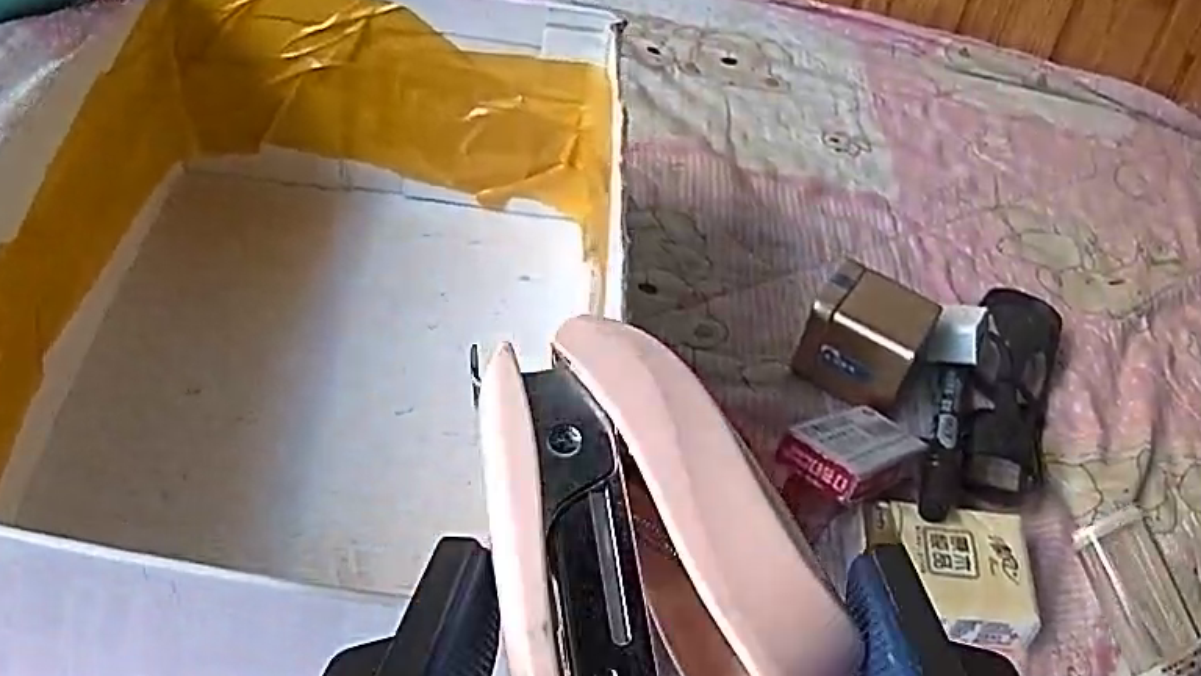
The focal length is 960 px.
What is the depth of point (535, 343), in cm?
43.0
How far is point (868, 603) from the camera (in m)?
0.11
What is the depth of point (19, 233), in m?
0.30
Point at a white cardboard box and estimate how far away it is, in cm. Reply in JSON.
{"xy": [154, 451], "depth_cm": 34.4}
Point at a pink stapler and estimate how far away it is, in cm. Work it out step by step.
Pixel: (632, 514)
Opposite edges: (496, 580), (783, 511)
Span in the image = √((783 − 496)² + (580 − 511)²) = 295 px
Physical span ≈ 3.4 cm
Depth = focal length × physical span ÷ span in the image = 960 × 3.4 ÷ 295 = 11.1 cm
